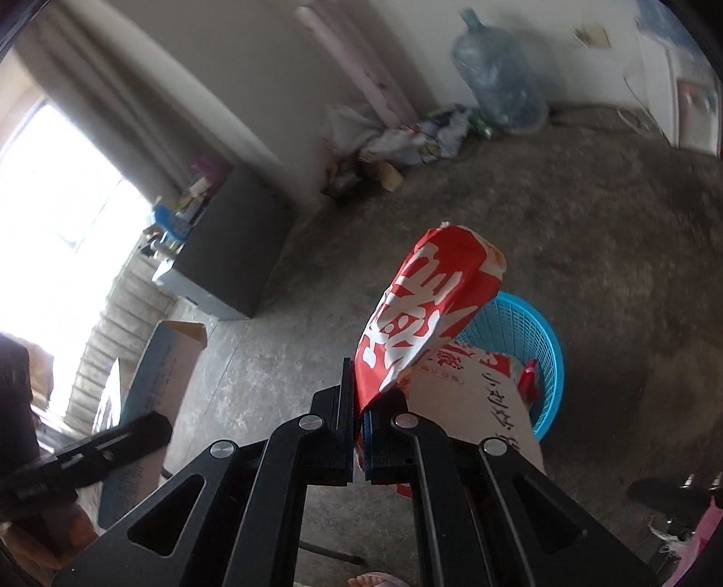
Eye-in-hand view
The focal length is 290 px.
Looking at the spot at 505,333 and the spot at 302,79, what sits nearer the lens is the spot at 505,333.
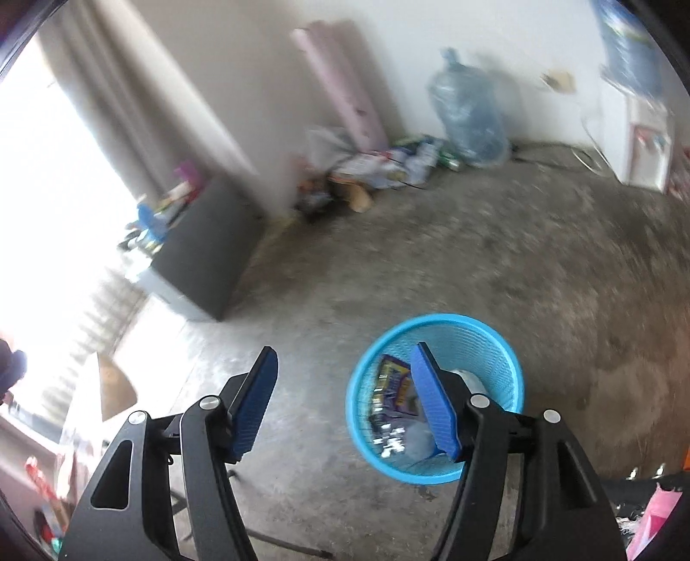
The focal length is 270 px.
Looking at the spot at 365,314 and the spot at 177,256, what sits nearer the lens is the spot at 365,314.
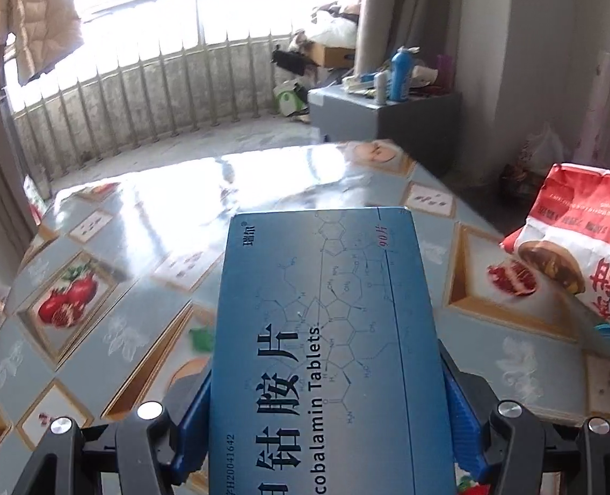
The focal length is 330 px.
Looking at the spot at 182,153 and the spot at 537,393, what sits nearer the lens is the spot at 537,393.
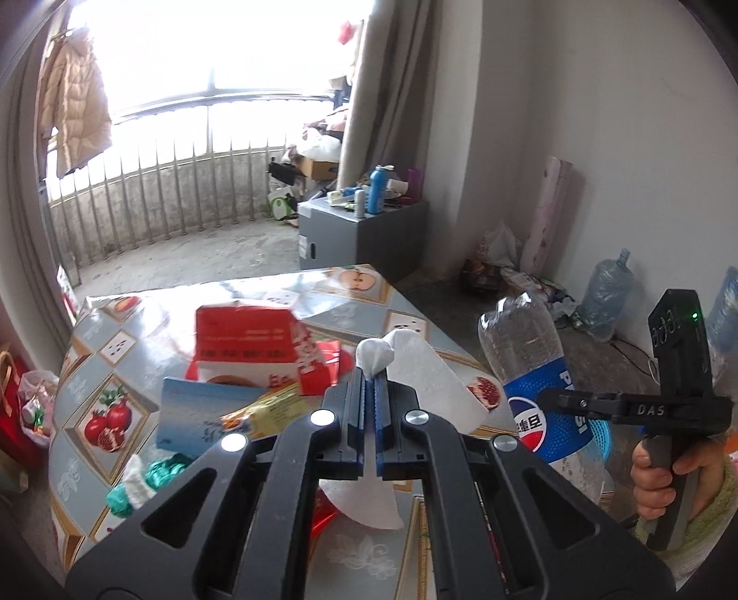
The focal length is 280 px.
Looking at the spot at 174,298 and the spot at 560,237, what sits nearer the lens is the spot at 174,298.
